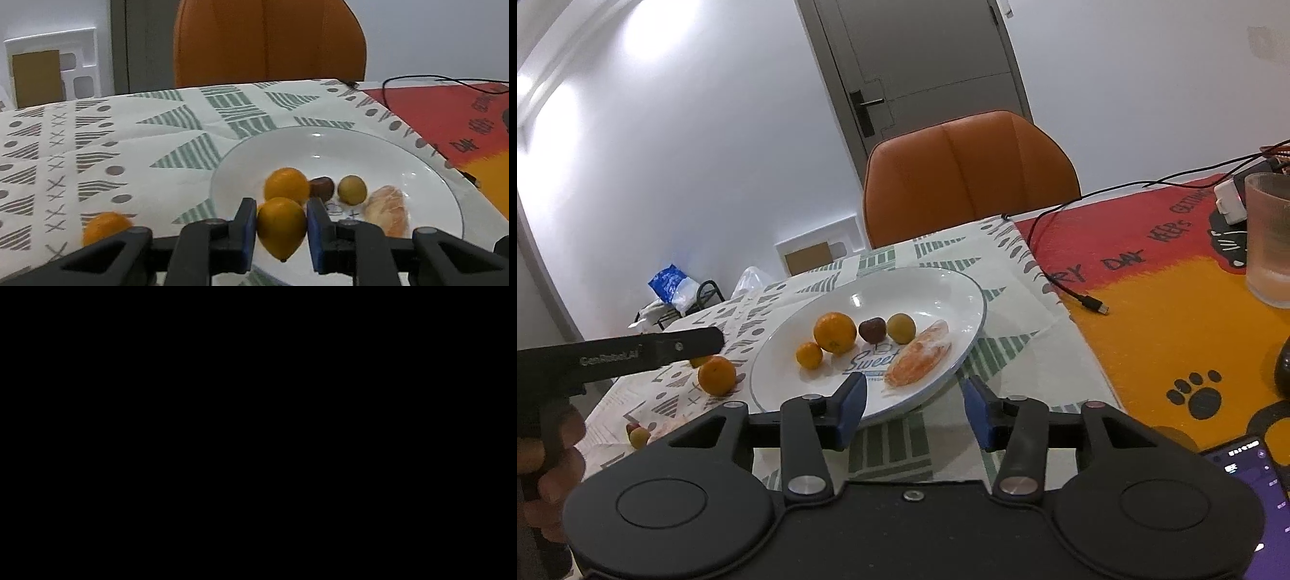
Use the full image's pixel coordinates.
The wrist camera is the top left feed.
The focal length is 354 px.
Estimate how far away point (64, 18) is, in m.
1.298
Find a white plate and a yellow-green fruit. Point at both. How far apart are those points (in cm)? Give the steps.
White plate: at (420, 166), depth ≈ 31.8 cm
Yellow-green fruit: at (352, 189), depth ≈ 30.1 cm
Gap across the image ≈ 7.2 cm
Depth gap = 31.8 − 30.1 = 1.7 cm
Straight-line distance = √(gap across the image² + depth gap²) = √(7.2² + 1.7²) = 7.4 cm
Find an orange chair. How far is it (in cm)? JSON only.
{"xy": [267, 26], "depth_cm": 78.7}
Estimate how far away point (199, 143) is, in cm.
36.8
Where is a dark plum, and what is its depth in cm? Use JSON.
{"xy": [321, 187], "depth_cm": 29.6}
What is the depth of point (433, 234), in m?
0.092
